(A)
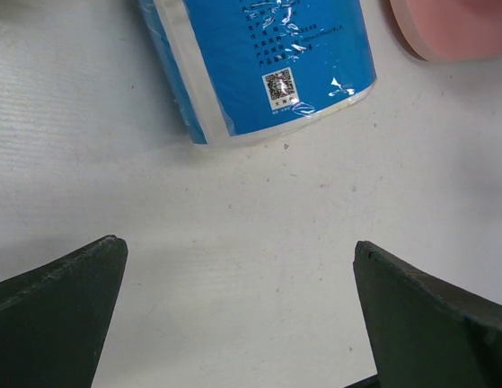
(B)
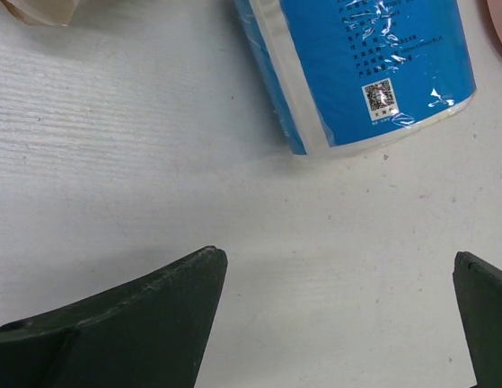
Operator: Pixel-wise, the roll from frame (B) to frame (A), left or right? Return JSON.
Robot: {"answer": "left"}
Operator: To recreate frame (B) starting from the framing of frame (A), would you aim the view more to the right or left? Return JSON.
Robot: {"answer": "left"}
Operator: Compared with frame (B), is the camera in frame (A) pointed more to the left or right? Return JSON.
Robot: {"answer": "right"}
